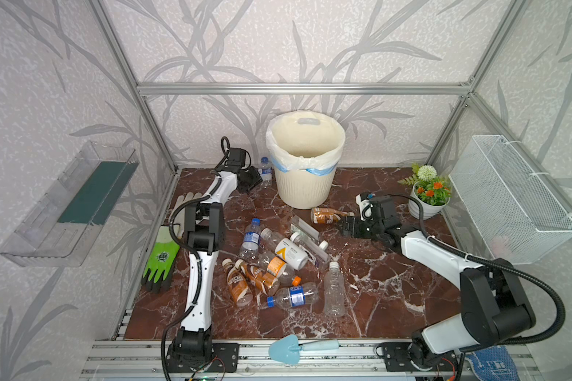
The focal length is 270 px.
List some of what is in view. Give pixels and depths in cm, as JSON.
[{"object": "brown coffee drink bottle", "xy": [319, 215], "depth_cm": 100.2}, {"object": "translucent white bin liner", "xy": [298, 139], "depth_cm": 105.2}, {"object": "empty clear bottle white cap", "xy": [334, 275], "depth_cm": 85.1}, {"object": "white ribbed trash bin", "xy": [305, 155], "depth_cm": 85.7}, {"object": "brown bottle white cap", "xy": [238, 283], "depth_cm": 83.9}]
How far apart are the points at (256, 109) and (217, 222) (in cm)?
56.1
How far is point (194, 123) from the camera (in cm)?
110.4
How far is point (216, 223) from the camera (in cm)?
67.8
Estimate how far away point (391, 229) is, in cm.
68.3
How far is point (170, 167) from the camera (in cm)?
124.2
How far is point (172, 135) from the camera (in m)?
1.145
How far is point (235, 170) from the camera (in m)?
0.864
